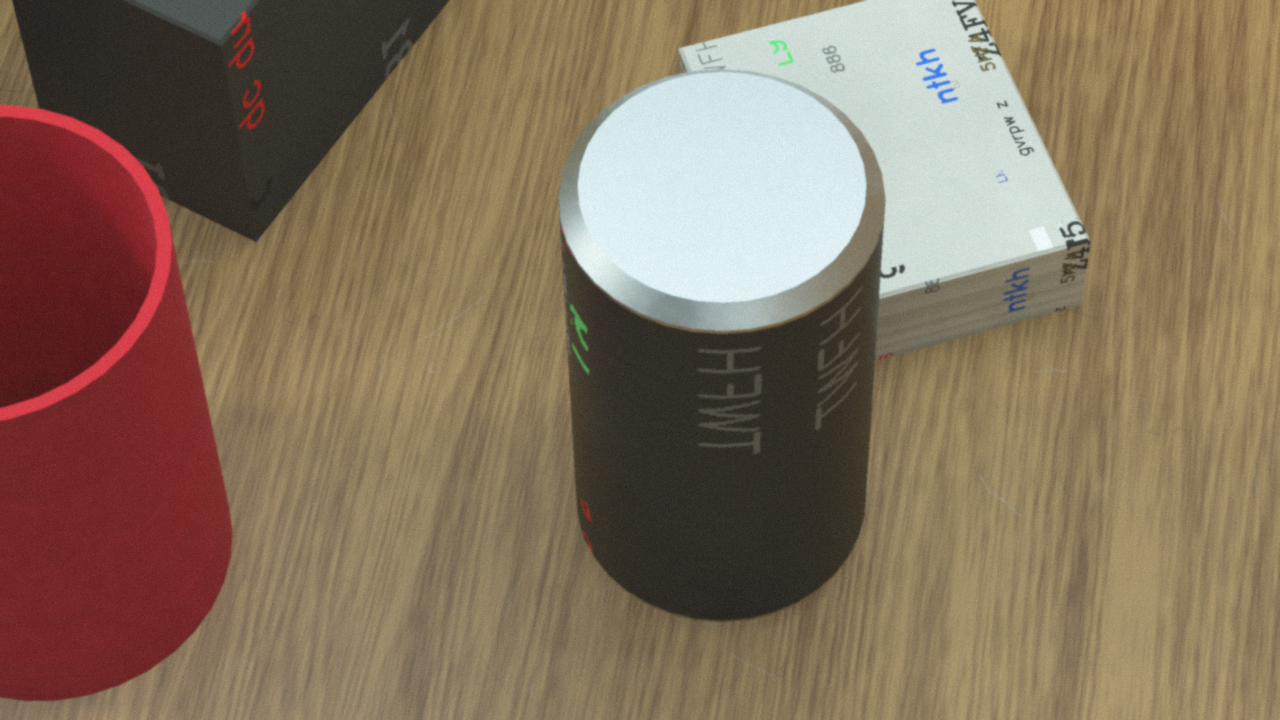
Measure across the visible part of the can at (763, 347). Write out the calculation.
Actual span ≈ 6.4 cm
Edges: (566, 335), (874, 355)
Span in pixels = √((874 - 566)² + (355 - 335)²) = 309 px
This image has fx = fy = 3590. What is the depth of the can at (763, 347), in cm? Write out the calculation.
Depth = focal length × actual span / span in pixels = 3590 × 6.4 / 309 = 74.4 cm
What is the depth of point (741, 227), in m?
0.716
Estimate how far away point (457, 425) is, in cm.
83.7
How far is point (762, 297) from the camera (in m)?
0.707
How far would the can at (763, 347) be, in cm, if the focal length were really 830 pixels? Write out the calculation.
Depth = focal length × actual span / span in pixels = 830 × 6.4 / 309 = 17.2 cm
